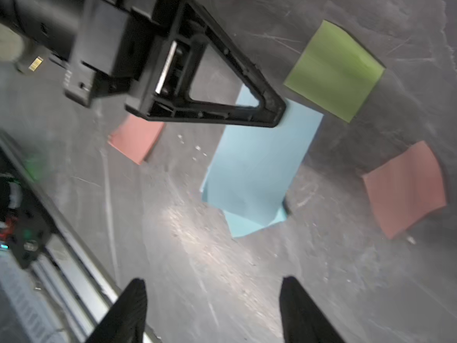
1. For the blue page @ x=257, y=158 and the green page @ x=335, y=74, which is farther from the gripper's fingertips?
green page
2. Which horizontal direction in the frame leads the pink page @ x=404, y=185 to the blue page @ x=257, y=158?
left
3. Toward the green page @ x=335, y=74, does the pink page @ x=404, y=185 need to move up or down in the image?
up
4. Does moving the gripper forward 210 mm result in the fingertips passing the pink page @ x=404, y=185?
yes
